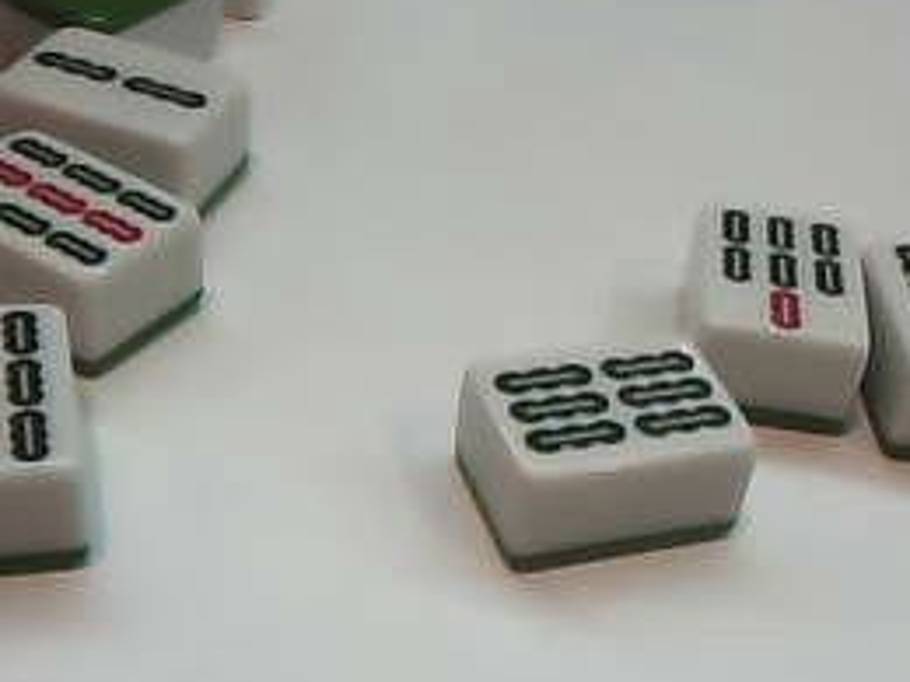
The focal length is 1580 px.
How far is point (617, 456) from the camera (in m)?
0.270
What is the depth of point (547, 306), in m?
0.340
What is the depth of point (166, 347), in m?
0.315
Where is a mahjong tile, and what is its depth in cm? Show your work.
Position in the image: (610, 449)
Opposite edges: (464, 473), (743, 424)
Size in pixels = √((743 - 464)² + (473 - 424)²) = 283 px
Actual size ≈ 5.0 cm
Depth = focal length × actual size / size in pixels = 1580 × 5.0 / 283 = 27.9 cm
